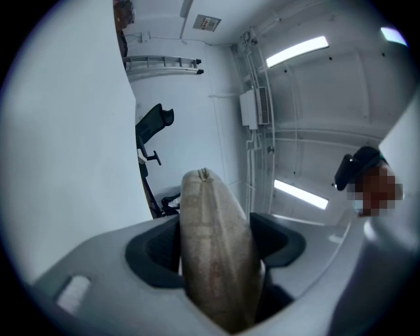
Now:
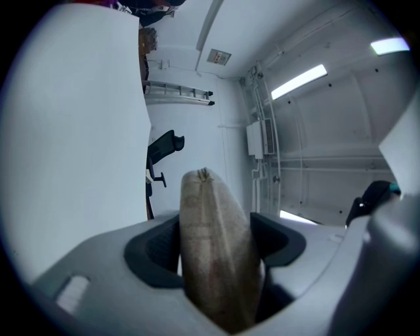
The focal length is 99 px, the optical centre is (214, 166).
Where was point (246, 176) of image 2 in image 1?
[240, 148]
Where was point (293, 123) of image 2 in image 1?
[288, 93]
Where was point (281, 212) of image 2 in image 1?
[275, 181]
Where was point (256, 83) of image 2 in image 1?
[249, 50]
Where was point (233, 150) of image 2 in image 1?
[227, 121]
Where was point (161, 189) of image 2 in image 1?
[157, 167]
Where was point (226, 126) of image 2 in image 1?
[217, 96]
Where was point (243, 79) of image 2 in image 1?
[234, 46]
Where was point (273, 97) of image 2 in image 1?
[269, 65]
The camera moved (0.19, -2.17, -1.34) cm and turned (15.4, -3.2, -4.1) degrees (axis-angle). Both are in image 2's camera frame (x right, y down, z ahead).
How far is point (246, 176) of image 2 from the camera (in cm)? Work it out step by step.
In image 1: (240, 148)
Lens distortion: small
Corrected for the turn = (240, 148) rotated by (-15.4, 3.2, 4.1) degrees = (246, 177)
Disparity in y = 177 - 176 = 1 px, too small to triangulate
Depth: about 268.6 cm
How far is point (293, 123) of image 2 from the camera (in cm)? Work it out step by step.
In image 1: (288, 93)
Lens distortion: too large to triangulate
Depth: about 174.8 cm
